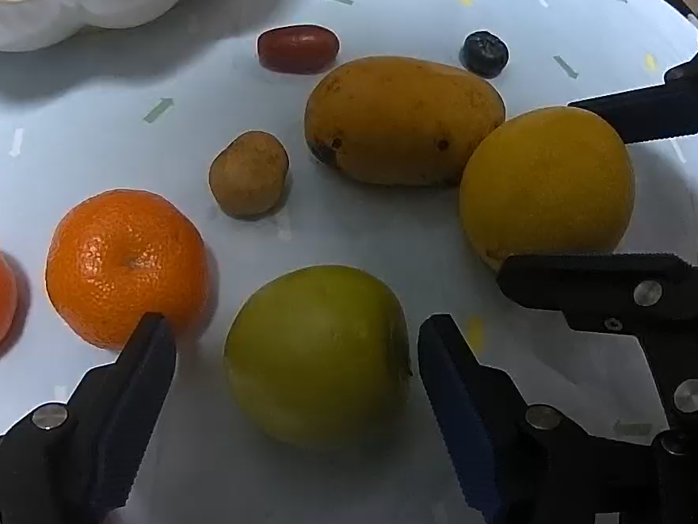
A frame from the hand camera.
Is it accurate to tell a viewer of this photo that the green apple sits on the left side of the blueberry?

Yes

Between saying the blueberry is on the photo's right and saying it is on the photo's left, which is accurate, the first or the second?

The first

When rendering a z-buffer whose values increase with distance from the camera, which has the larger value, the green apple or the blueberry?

The blueberry

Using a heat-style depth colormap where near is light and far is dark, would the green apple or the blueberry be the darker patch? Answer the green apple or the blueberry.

The blueberry

